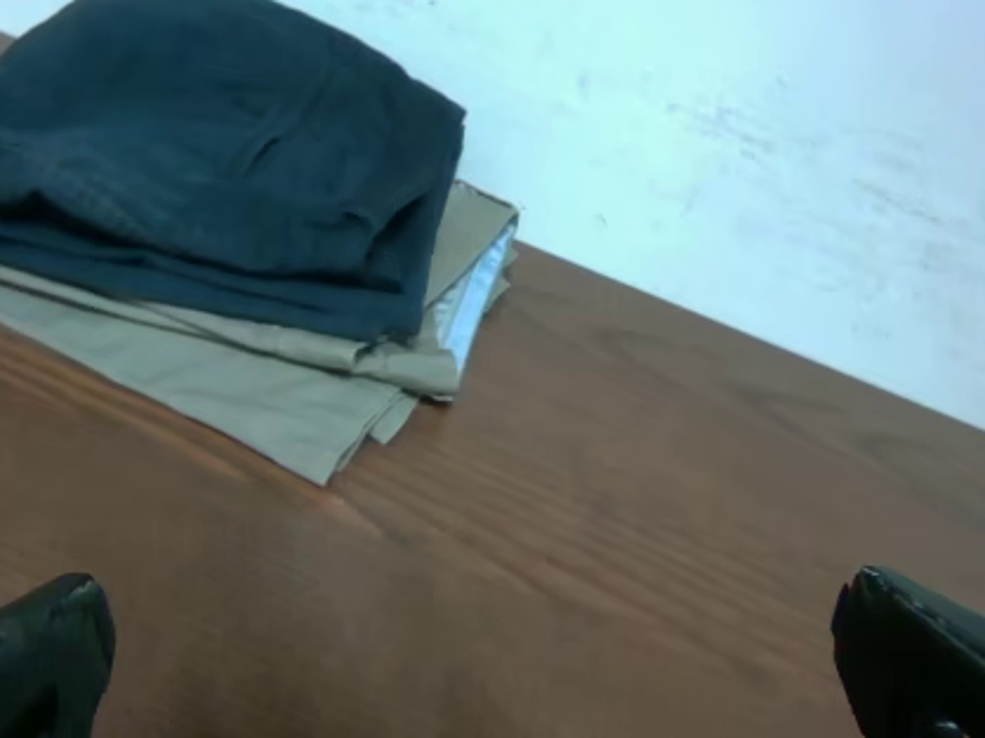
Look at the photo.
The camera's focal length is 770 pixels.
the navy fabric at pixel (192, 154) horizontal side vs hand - Left
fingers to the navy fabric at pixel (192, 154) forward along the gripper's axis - 34cm
